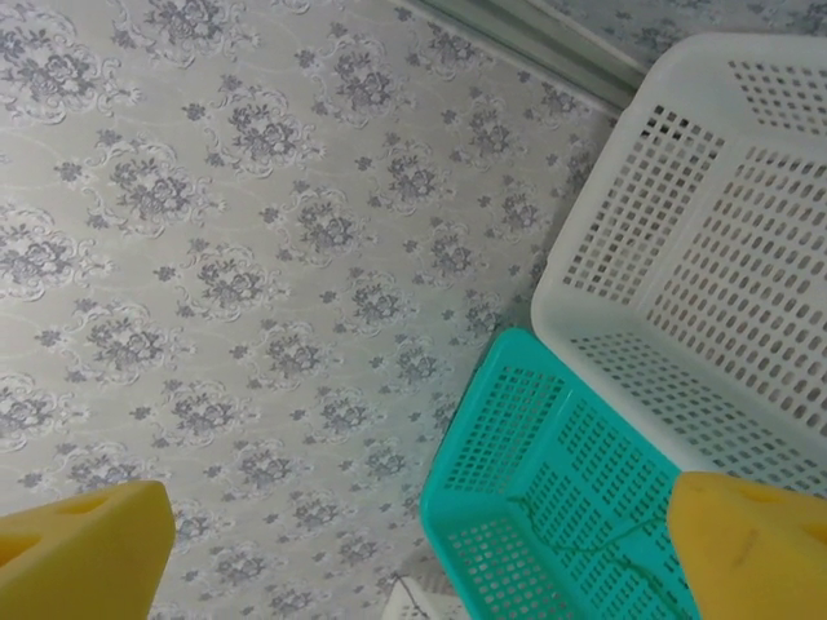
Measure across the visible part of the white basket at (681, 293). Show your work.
Real span ≈ 30.5 cm
Opposite edges: (679, 44), (679, 465)
Span in pixels = 465 − 44 = 421 px
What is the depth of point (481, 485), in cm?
57.5
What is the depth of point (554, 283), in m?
0.452
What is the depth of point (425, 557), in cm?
62.5
